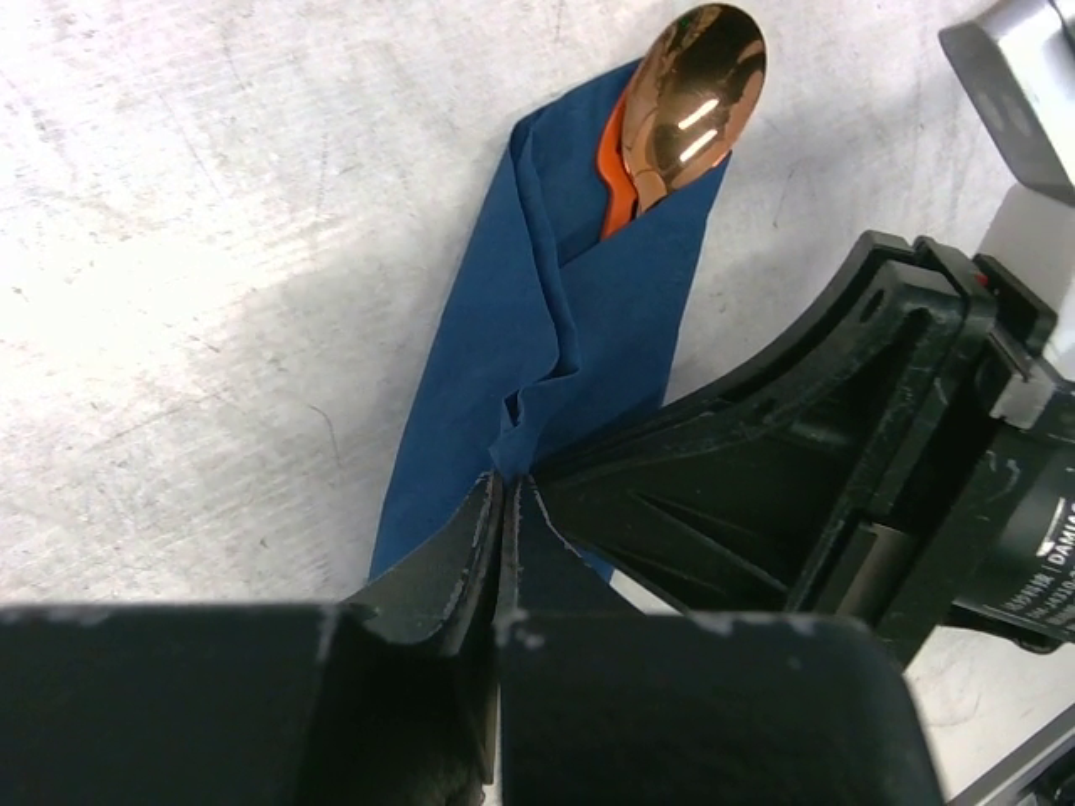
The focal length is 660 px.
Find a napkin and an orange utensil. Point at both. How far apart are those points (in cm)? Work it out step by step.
Napkin: at (555, 345), depth ≈ 20.0 cm
Orange utensil: at (610, 160), depth ≈ 20.7 cm
Gap in the image plane ≈ 6.1 cm
Depth gap = 20.7 − 20.0 = 0.7 cm
Distance = √(gap in the image plane² + depth gap²) = √(6.1² + 0.7²) = 6.1 cm
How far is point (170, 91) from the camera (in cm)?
17.1
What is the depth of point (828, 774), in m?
0.028
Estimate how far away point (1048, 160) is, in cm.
12.8
